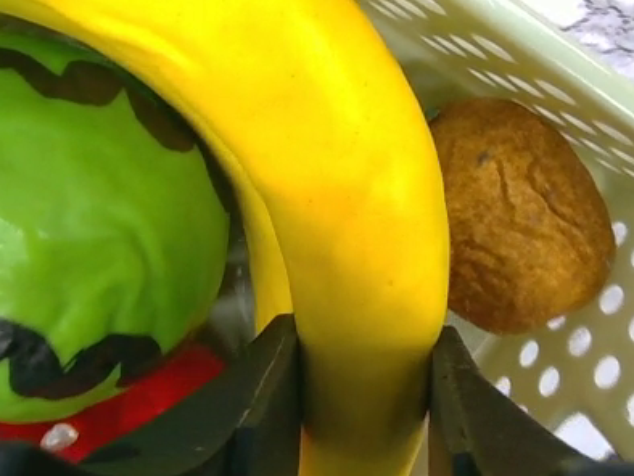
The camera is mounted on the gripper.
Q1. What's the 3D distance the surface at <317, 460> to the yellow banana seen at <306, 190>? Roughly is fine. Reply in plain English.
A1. Approximately 7cm.

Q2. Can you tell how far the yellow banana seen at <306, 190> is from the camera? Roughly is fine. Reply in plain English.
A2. The camera is 11cm from the yellow banana seen at <306, 190>.

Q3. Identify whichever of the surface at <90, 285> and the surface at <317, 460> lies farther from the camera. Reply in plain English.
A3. Probably the surface at <317, 460>.

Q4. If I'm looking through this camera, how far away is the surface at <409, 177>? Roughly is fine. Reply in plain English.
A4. 11cm.

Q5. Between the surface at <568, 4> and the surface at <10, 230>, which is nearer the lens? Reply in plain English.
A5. Going with the surface at <10, 230>.

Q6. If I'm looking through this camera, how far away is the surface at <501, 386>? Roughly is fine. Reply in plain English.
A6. Roughly 19cm.

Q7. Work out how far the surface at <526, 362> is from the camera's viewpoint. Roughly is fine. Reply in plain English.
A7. Close to 18cm.

